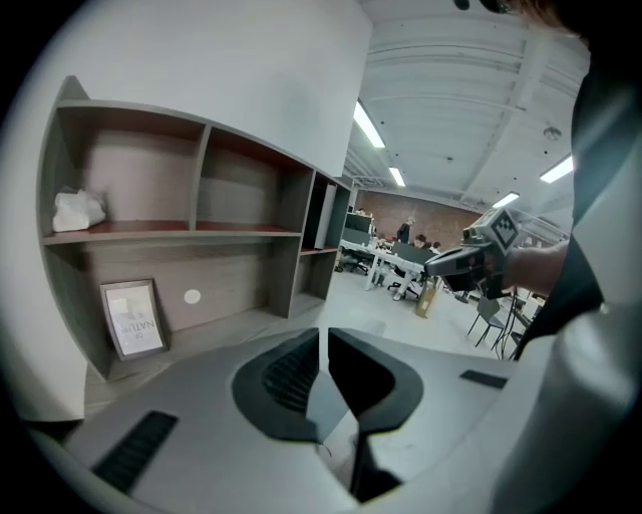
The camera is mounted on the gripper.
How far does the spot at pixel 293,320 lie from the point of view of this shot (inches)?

about 22.1in

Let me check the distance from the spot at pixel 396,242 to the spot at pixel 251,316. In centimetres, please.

about 237.8cm

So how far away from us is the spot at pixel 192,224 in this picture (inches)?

about 9.1in

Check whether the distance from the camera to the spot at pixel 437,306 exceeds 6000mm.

nope

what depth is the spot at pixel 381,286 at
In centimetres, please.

about 295.9cm

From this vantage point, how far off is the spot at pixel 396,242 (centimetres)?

about 232.0cm

